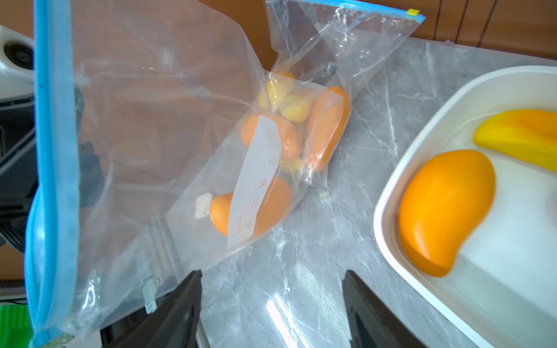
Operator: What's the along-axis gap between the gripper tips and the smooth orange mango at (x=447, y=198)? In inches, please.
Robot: 5.4 inches
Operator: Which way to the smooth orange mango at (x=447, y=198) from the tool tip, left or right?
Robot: right
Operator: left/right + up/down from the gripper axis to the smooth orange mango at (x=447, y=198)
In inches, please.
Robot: 8.4 inches to the right, 1.9 inches down
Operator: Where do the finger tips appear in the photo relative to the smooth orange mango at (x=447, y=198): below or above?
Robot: below
